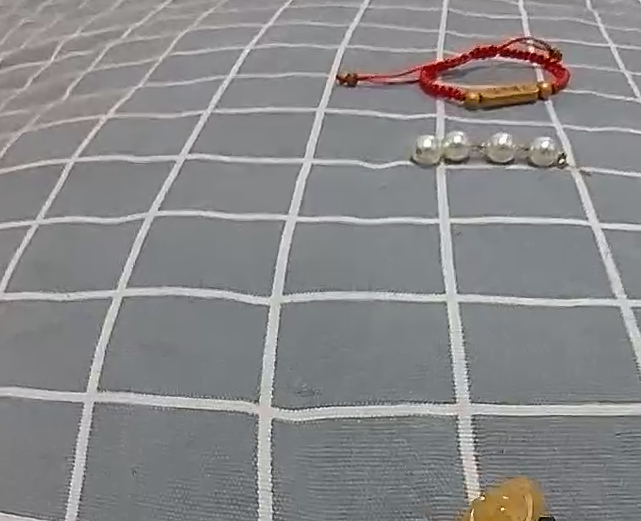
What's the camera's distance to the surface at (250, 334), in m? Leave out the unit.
0.167
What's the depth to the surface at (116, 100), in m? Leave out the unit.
0.290
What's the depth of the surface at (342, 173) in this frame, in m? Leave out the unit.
0.222
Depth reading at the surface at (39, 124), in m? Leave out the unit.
0.286
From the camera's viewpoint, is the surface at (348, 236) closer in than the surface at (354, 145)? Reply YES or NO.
YES.
